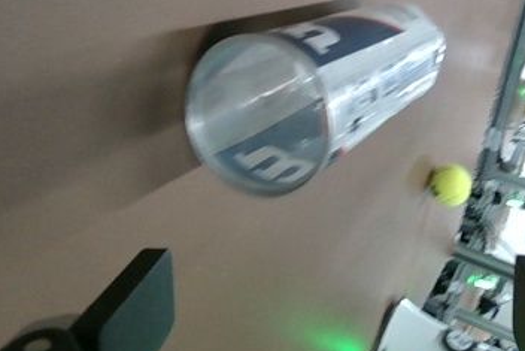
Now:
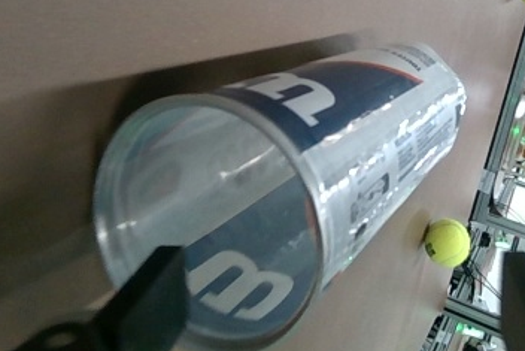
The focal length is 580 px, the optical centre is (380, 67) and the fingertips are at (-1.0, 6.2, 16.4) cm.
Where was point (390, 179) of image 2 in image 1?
[377, 94]
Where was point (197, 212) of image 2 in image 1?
[249, 118]
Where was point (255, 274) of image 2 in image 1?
[288, 160]
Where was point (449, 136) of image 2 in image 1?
[428, 73]
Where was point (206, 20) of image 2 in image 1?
out of view
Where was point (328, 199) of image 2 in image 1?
[332, 98]
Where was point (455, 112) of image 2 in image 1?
[433, 55]
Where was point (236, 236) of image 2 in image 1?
[274, 133]
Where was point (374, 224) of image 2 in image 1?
[366, 124]
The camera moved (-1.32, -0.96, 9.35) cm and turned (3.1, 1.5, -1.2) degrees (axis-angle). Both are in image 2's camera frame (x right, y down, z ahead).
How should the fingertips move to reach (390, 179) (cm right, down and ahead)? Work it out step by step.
Same point in image 1: (377, 94)
Lens distortion: small
With the camera's turn undone = (377, 94) rotated by (-3.1, -1.5, 1.2) degrees = (361, 125)
Disparity in y = 125 - 179 = -54 px
Pixels from centre = 125 - 67 = 58 px
Depth = (focal length * move down - pixels from centre * move ahead) / disparity = (580 * (-0.96) - 58 * 9.35) / (-54) = (-556.8 - 542.3) / (-54) = -1099.1 / (-54) = 20.4 cm
Right of the camera = (x - centre x) * depth / focal length = (390 - 380) * 20.4 / 580 = 0.4 cm
Down from the camera = (y - centre y) * depth / focal length = (179 - 67) * 20.4 / 580 = 3.9 cm
Offset = (right, down, depth) - fingertips = (0.4, 3.9, 20.4) - (-1.0, 6.2, 16.4) = (1.4, -2.3, 4.0) cm
Between the fingers? no
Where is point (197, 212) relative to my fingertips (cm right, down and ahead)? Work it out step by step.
Same point in image 1: (249, 118)
Lens distortion: small
With the camera's turn undone = (249, 118) rotated by (-3.1, -1.5, 1.2) degrees = (231, 147)
Disparity in y = 147 - 212 = -65 px
Pixels from centre = 147 - 67 = 80 px
Depth = (focal length * move down - pixels from centre * move ahead) / disparity = (580 * (-0.96) - 80 * 9.35) / (-65) = (-556.8 - 748) / (-65) = -1304.8 / (-65) = 20.1 cm
Right of the camera = (x - centre x) * depth / focal length = (197 - 380) * 20.1 / 580 = -6.3 cm
Down from the camera = (y - centre y) * depth / focal length = (212 - 67) * 20.1 / 580 = 5.0 cm
Offset = (right, down, depth) - fingertips = (-6.3, 5.0, 20.1) - (-1.0, 6.2, 16.4) = (-5.3, -1.2, 3.7) cm
Between the fingers? no
